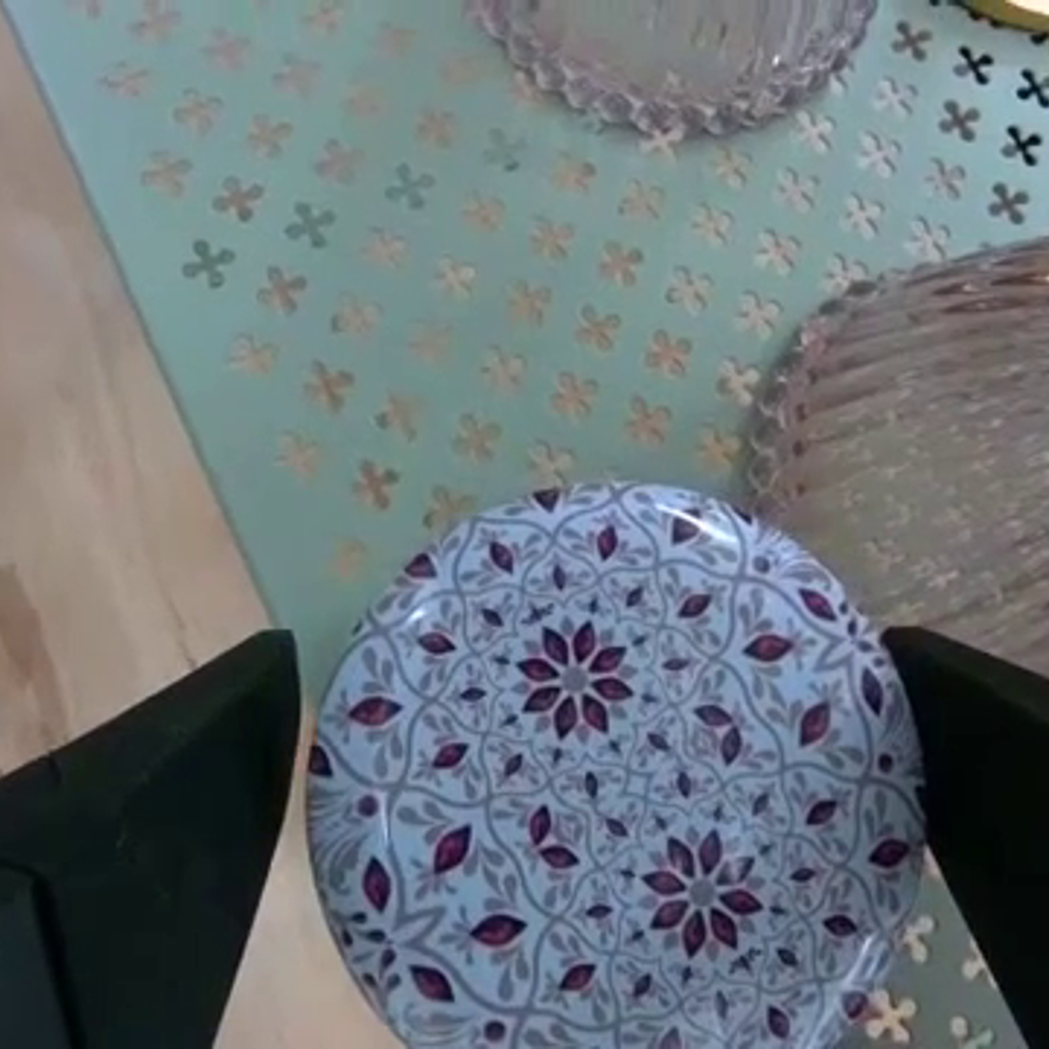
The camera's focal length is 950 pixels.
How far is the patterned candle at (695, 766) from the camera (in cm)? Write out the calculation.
Real size: about 5.8 cm
Opposite edges: (310, 766), (922, 766)
Apparent size = 922 - 310 = 612 px
Depth = focal length * real size / apparent size = 950 * 5.8 / 612 = 9.0 cm
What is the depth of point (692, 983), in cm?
8.6
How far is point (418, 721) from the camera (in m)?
0.087
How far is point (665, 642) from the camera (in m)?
0.090
